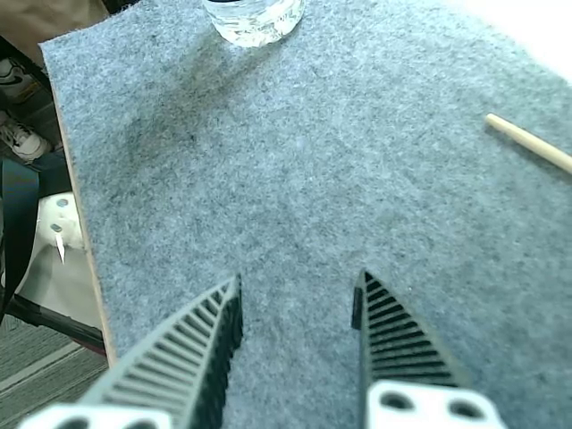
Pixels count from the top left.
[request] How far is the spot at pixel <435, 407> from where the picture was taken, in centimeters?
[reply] Depth: 7.3 centimeters.
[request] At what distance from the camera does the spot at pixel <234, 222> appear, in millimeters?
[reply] Estimated at 196 millimeters.
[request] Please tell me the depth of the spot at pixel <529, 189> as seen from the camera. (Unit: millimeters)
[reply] About 166 millimeters.
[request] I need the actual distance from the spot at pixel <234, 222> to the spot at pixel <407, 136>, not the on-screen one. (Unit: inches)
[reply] My estimate is 3.6 inches.
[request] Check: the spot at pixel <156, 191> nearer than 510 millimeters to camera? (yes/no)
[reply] Yes.
